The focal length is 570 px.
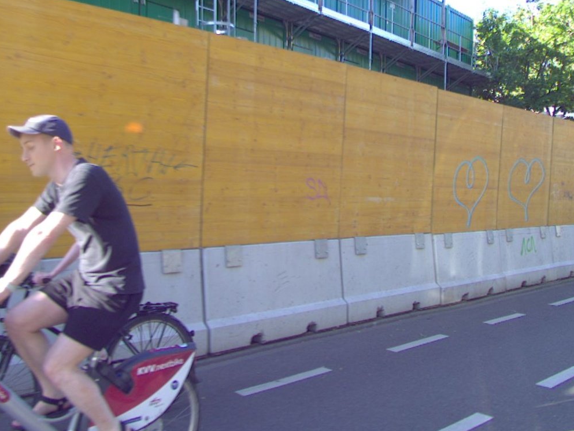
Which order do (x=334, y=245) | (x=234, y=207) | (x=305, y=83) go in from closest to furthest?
(x=234, y=207), (x=305, y=83), (x=334, y=245)

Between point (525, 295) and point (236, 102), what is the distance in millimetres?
6024

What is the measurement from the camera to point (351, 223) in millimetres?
7089

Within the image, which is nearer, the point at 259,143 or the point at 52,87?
the point at 52,87

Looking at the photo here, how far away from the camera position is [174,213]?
5.36 metres

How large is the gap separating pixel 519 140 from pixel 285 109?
5.54 m

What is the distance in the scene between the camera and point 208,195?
18.3 ft

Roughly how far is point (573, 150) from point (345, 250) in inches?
271

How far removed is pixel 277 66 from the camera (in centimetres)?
604

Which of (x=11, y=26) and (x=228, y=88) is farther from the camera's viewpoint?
(x=228, y=88)

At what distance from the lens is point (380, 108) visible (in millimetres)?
7257

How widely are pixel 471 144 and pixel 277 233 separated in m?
4.18

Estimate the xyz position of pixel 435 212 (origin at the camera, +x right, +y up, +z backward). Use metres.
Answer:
(2.12, 0.06, -8.34)

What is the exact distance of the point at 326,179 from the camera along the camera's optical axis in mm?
6708

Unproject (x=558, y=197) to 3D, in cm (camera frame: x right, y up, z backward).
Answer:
(521, 35, -1131)

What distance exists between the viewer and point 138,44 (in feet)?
16.1

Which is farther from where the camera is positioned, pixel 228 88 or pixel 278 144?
pixel 278 144

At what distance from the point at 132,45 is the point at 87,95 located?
0.58m

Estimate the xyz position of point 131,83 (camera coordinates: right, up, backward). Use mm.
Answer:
(-1354, 1109, -4897)

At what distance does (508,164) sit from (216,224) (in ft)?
20.2

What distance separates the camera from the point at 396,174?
25.1 ft

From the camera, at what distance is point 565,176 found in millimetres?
11431

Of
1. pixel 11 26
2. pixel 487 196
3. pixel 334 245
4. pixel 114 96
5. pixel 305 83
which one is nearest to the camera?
pixel 11 26
